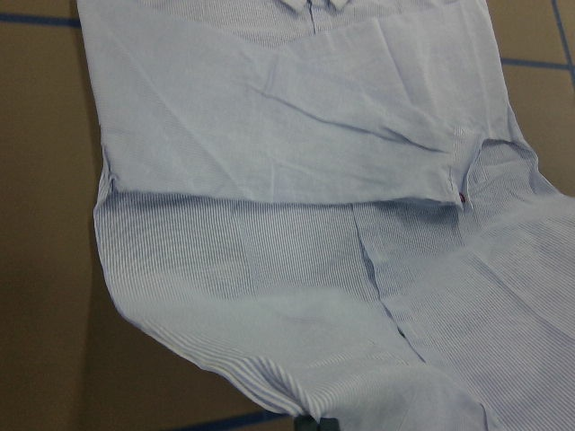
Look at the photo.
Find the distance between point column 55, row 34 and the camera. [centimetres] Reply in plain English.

From the viewpoint of this photo, point column 55, row 34 is 36.8 centimetres away.

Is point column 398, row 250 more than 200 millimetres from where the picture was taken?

Yes.

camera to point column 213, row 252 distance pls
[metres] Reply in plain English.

Looking through the camera, point column 213, row 252 is about 0.372 metres away.

